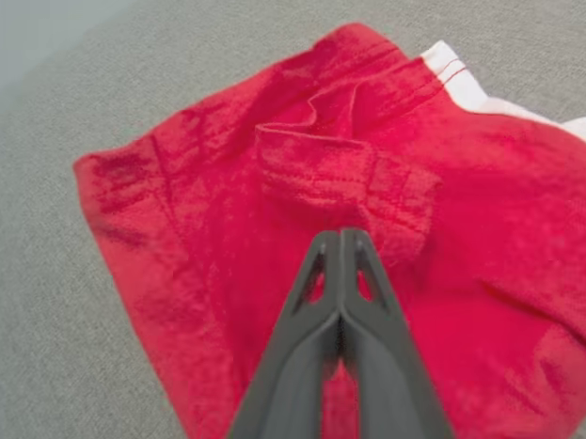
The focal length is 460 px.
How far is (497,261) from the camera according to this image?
138 mm

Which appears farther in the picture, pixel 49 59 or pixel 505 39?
pixel 49 59

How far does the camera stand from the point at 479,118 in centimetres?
16.3

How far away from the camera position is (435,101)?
0.18 m

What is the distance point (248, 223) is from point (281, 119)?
46mm

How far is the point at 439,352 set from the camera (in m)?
0.13

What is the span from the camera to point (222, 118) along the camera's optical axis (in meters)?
0.19

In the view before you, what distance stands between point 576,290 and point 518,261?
0.66 inches

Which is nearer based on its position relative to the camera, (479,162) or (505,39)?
(479,162)

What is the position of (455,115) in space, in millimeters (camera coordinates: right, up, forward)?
(62, 40, 172)

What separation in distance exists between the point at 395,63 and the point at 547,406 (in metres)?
0.14

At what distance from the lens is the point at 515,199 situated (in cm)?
14.2

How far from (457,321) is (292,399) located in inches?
3.44

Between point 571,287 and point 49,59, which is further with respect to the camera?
point 49,59

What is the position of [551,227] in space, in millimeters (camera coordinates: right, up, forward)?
(77, -3, 134)

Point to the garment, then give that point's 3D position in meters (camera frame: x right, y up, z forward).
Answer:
(521, 245), at (0.069, -0.008, 0.137)

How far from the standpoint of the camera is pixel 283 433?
62mm

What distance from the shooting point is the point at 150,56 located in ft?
1.23
